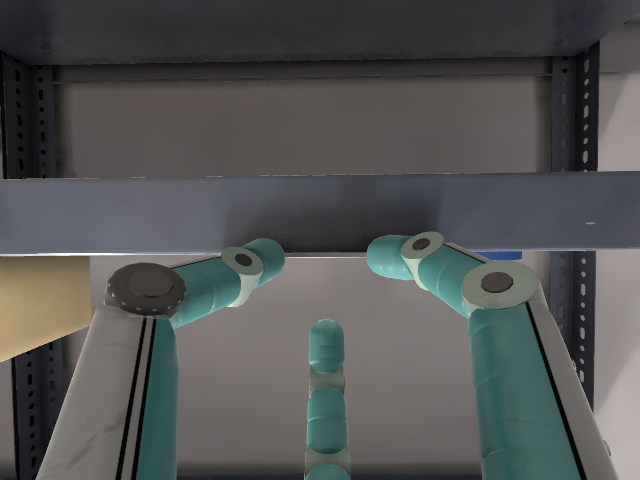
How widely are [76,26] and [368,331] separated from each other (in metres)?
0.80

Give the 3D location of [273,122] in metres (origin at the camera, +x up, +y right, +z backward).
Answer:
(0.260, -0.103, -0.622)

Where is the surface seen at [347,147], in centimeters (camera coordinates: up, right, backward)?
(20.5, 6.1, -62.2)

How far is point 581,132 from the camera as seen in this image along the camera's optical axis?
57.4 cm

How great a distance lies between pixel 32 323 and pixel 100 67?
0.59 m

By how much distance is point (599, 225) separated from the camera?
0.17m

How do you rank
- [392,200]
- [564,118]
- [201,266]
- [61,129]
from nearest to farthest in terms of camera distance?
[201,266] < [392,200] < [564,118] < [61,129]

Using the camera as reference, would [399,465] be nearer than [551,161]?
No

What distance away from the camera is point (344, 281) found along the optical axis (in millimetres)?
630

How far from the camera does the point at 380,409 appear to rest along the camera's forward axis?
63.8 centimetres

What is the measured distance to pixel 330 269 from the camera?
63.0cm

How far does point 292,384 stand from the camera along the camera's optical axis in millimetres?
638

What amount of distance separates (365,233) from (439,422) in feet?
2.21

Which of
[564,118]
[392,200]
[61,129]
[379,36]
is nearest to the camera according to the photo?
[392,200]

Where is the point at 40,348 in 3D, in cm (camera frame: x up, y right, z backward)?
(-23.7, -61.1, -61.4)

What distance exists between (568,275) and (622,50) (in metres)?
0.49

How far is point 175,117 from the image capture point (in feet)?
2.05

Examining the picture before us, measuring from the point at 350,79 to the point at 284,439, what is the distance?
2.700 feet

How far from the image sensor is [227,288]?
3.58 inches

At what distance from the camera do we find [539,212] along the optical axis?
0.551ft

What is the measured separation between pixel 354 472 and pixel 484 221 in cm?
72.1

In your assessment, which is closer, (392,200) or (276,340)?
(392,200)

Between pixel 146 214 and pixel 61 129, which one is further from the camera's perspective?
pixel 61 129
